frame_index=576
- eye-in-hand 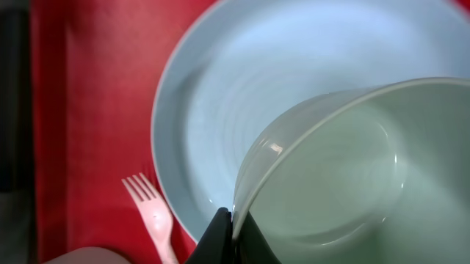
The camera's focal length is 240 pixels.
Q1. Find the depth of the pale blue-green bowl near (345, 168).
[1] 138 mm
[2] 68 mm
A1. 1

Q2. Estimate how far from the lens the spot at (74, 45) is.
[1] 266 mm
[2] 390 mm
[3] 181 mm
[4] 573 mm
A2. 3

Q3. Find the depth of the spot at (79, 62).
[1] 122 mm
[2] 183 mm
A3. 2

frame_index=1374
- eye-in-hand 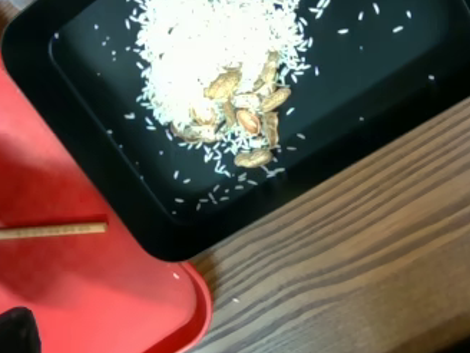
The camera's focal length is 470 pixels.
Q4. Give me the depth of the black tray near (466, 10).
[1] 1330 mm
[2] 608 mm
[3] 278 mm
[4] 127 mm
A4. 3

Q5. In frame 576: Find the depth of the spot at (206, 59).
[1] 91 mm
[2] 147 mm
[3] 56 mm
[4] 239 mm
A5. 2

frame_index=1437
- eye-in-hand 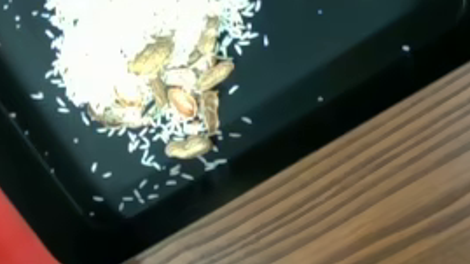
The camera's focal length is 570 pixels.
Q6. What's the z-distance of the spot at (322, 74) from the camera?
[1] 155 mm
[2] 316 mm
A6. 2

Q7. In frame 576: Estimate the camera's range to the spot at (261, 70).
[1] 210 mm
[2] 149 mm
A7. 2

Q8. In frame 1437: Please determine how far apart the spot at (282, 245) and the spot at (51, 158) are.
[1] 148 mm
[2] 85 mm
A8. 1

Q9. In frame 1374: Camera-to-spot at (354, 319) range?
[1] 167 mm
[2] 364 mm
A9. 2

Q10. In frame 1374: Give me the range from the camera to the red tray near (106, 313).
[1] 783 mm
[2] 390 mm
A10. 2

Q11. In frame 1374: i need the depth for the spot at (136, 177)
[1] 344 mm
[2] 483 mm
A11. 1

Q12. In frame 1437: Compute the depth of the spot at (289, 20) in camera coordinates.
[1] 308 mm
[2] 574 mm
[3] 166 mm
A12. 1

